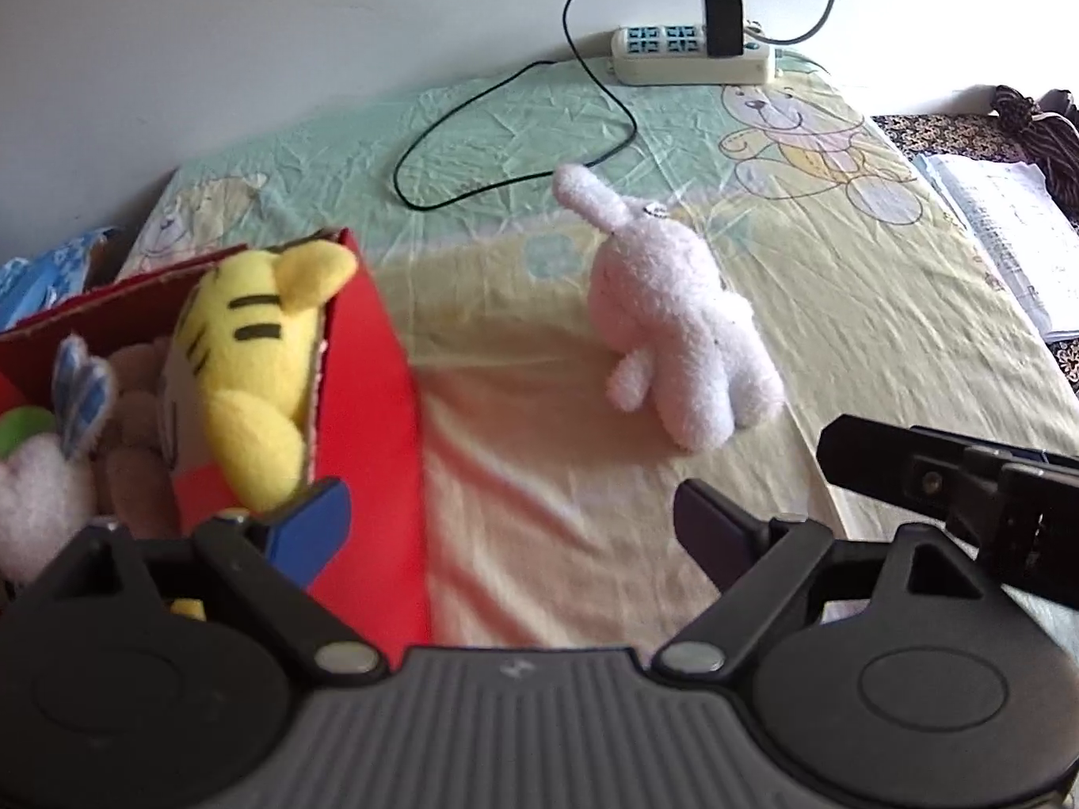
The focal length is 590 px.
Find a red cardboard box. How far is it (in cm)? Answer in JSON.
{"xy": [365, 414], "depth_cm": 23.8}
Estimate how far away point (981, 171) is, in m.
0.559
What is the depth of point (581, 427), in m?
0.317
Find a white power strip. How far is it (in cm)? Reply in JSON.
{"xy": [651, 56], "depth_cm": 52.5}
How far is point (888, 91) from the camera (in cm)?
64.4
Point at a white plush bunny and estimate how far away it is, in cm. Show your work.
Pixel: (660, 303)
Edges: (613, 191), (717, 445)
Size in pixels = sqrt((717 - 613)^2 + (445 - 191)^2) = 274 px
Physical size: about 14.5 cm
Distance = focal length * physical size / size in pixels = 590 * 14.5 / 274 = 31.2 cm
